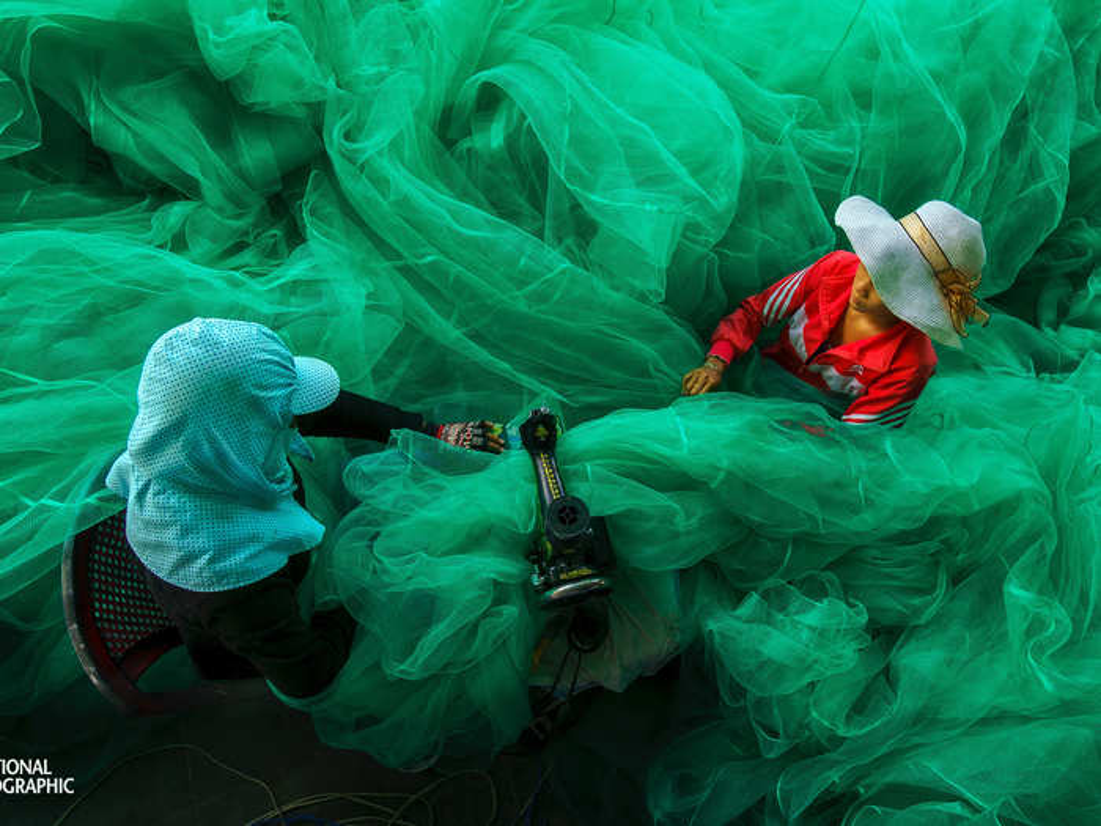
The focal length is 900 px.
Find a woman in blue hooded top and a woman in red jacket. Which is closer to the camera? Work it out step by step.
Woman in blue hooded top: pixel (243, 494), depth ≈ 149.5 cm
Woman in red jacket: pixel (864, 312), depth ≈ 193.2 cm
Depths: 149.5 < 193.2
Closer to the camera: woman in blue hooded top
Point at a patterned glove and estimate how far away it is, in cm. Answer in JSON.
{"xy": [472, 435], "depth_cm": 185.4}
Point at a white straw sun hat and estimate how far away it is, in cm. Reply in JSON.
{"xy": [920, 263], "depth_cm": 178.2}
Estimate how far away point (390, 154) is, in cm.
189.6
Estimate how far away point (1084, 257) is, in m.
2.267
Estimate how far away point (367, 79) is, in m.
1.939
